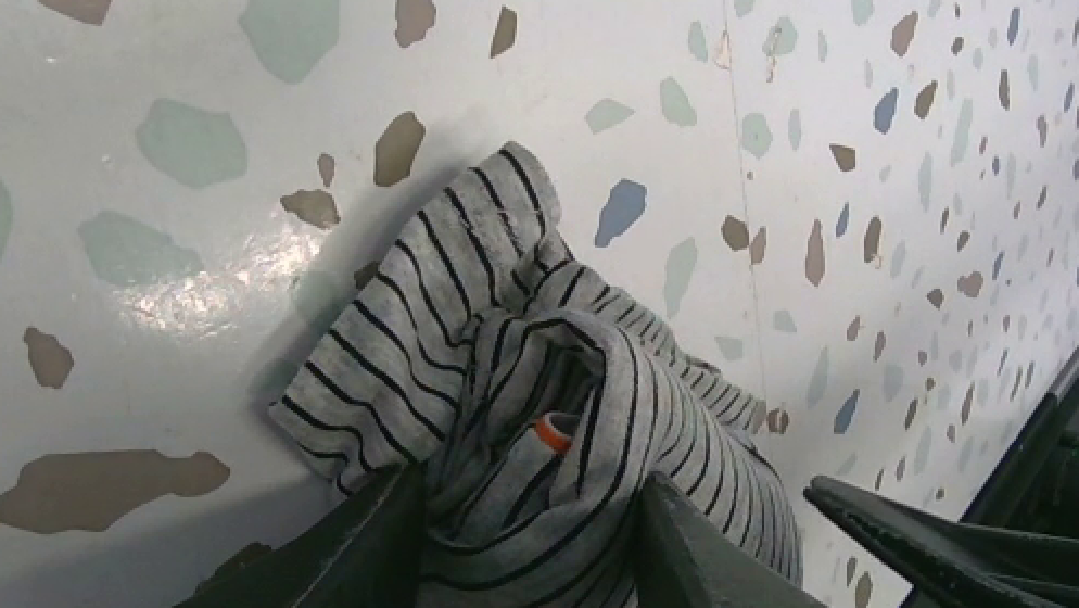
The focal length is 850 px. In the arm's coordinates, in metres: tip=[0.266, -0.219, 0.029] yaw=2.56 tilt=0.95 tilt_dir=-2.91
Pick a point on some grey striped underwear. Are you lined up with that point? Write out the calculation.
Grey striped underwear: at (487, 363)
Where the gripper would land if it went straight down: (525, 487)
Error right in the picture: about -0.002 m
Error up in the picture: about 0.021 m
Picture right, in the arm's axes = (cos(yaw), sin(yaw)) = (cos(2.56), sin(2.56)) = (-0.836, 0.549)
Picture up, in the arm's axes = (-sin(yaw), cos(yaw)) = (-0.549, -0.836)
Move = error right * picture right + error up * picture up = -0.002 * (-0.836, 0.549) + 0.021 * (-0.549, -0.836) = (-0.010, -0.019) m
Goal = tip + move = (0.266, -0.219) + (-0.010, -0.019) = (0.256, -0.238) m
Distance to move = sqrt((-0.010)^2 + (-0.019)^2) = 0.021 m
Lined up (within 0.02 m)? 0.021 >= 0.02, so no
